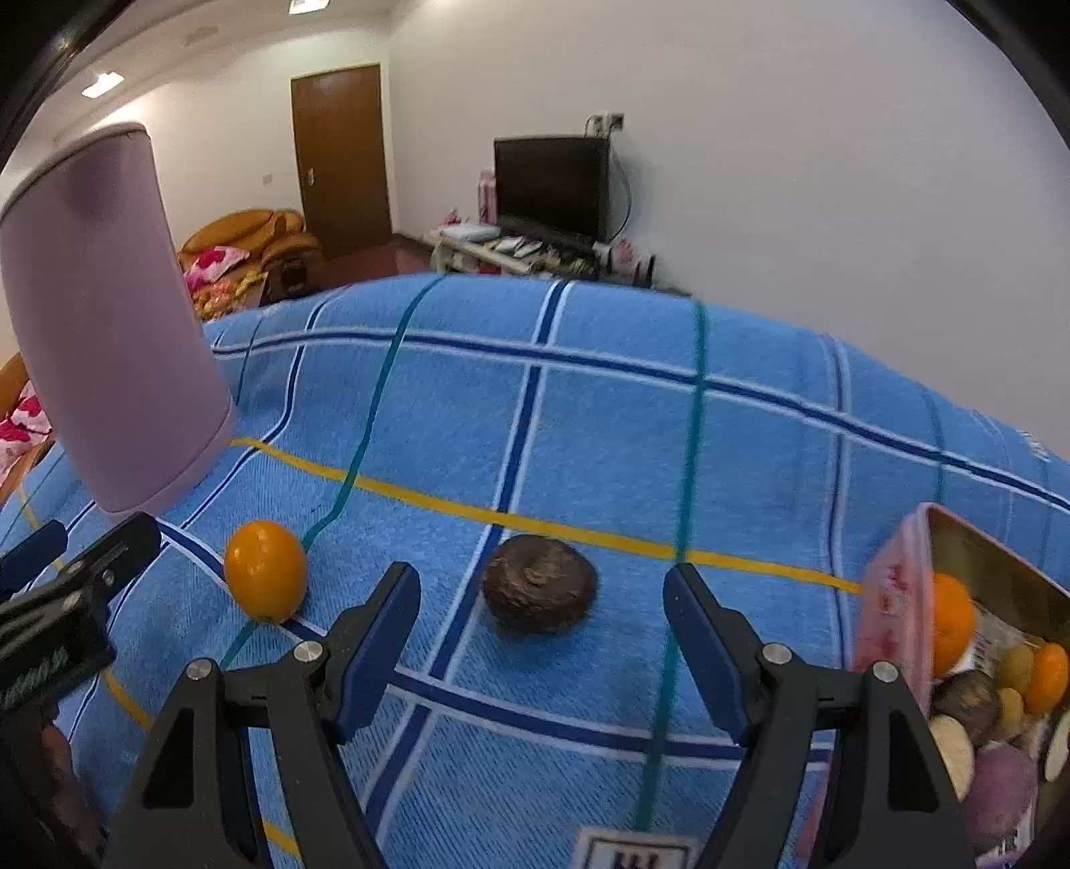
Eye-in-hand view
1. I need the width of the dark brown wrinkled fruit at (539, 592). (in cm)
My estimate is 3.9 cm.
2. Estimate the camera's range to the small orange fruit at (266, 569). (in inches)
Around 4.7 in.
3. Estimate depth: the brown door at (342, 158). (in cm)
I'd say 282.9 cm.
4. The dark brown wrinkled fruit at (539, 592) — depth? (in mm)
About 128 mm.
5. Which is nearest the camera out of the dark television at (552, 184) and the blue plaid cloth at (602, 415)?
The blue plaid cloth is the nearer one.
